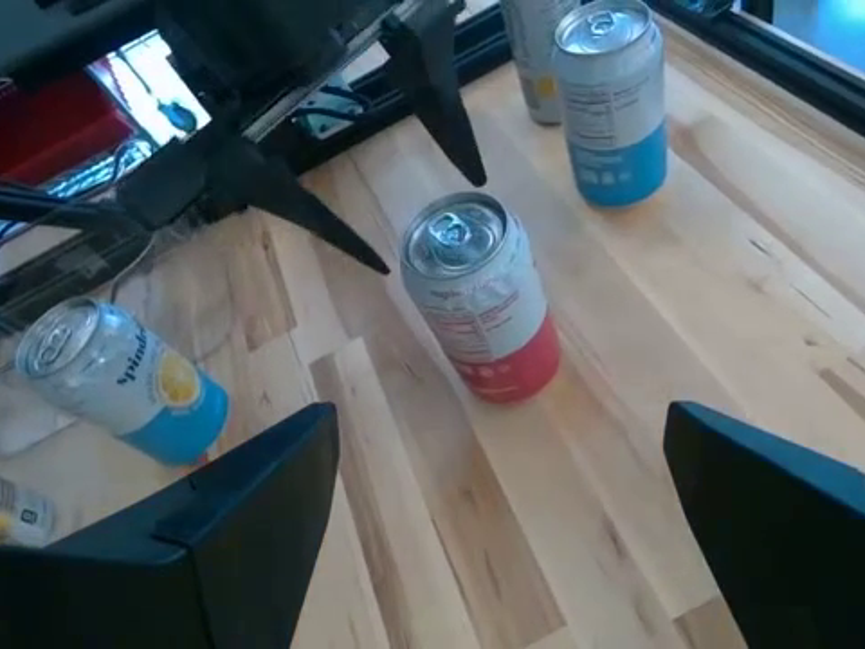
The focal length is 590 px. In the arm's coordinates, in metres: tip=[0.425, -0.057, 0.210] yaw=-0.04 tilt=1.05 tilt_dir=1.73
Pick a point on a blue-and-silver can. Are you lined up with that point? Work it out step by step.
Blue-and-silver can: pixel (608, 100)
Where the gripper would land, going straight down: (624, 635)
Gap right in the image: about 0.044 m (measured parallel to the ground, though from here the point appears left of the landing spot)
Gap up in the image: about 0.260 m
Image right, in the arm's axes = (cos(yaw), sin(yaw)) = (cos(-0.04), sin(-0.04)) = (0.999, -0.040)
Image up, in the arm's axes = (-sin(yaw), cos(yaw)) = (0.040, 0.999)
Move = gap right * image right + gap up * image up = 0.044 * (0.999, -0.040) + 0.260 * (0.040, 0.999) = (0.054, 0.258) m
Goal = tip + move = (0.425, -0.057) + (0.054, 0.258) = (0.479, 0.201) m
Length of the move = sqrt(0.054^2 + 0.258^2) = 0.264 m
Lined up (within 0.02 m)? 0.264 >= 0.02, so no
